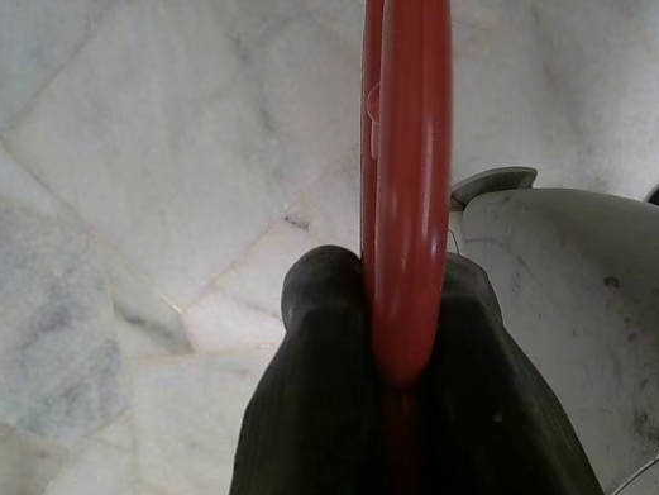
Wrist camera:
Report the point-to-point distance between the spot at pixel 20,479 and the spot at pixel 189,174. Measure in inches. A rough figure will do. 22 in.
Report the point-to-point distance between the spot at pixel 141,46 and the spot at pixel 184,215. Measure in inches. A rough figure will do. 8 in.
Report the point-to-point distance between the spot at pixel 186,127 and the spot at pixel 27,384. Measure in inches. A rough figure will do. 18 in.
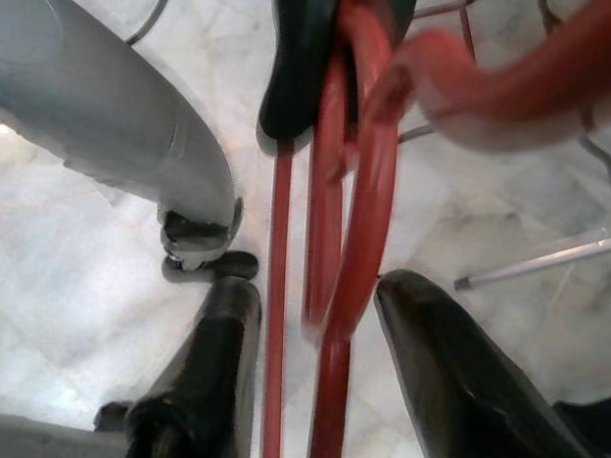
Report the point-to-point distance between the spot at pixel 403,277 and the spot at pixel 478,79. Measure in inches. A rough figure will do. 2 in.
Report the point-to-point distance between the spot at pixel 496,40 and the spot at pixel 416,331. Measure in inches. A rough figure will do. 39 in.
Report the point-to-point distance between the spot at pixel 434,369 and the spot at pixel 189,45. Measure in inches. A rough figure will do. 35 in.
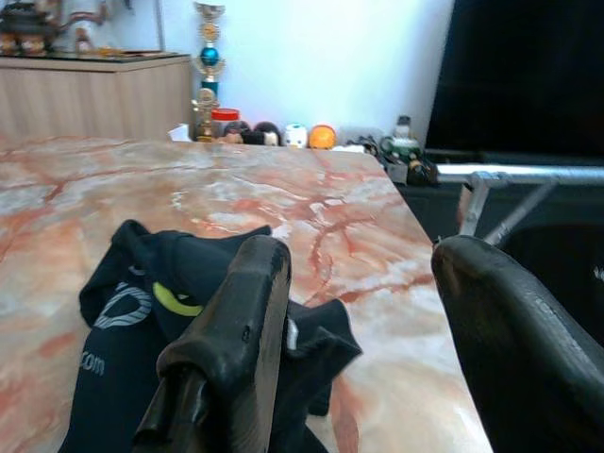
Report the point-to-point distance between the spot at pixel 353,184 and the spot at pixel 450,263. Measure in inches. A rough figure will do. 23 in.
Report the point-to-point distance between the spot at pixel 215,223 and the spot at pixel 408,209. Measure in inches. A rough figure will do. 11 in.
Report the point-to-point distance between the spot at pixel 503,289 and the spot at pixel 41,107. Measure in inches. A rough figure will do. 42 in.
